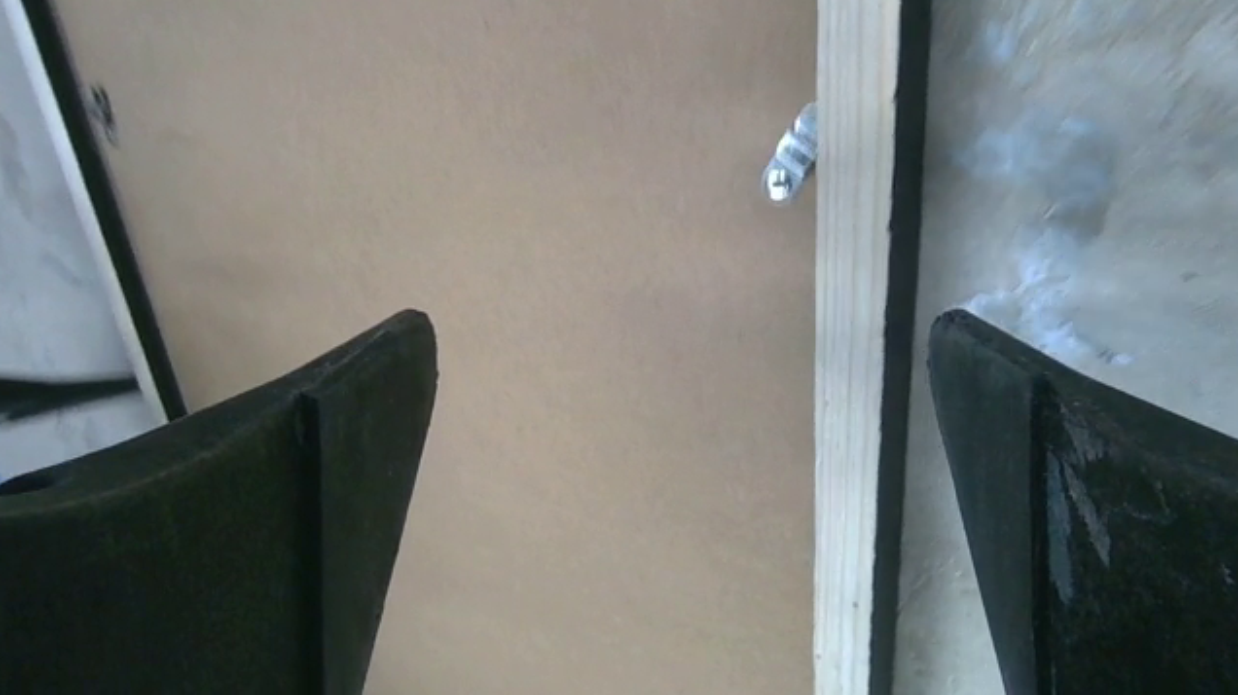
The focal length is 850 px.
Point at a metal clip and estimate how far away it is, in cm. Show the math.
Location: (787, 170)
Endpoints: (773, 201), (816, 114)
Span in the image = sqrt((816 - 773)^2 + (201 - 114)^2) = 97 px
Actual span ≈ 2.3 cm
Distance from the camera = focal length * actual span / span in the image = 850 * 2.3 / 97 = 20.2 cm
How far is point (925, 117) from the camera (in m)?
0.169
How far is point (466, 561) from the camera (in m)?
0.320
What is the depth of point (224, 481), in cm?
8.1
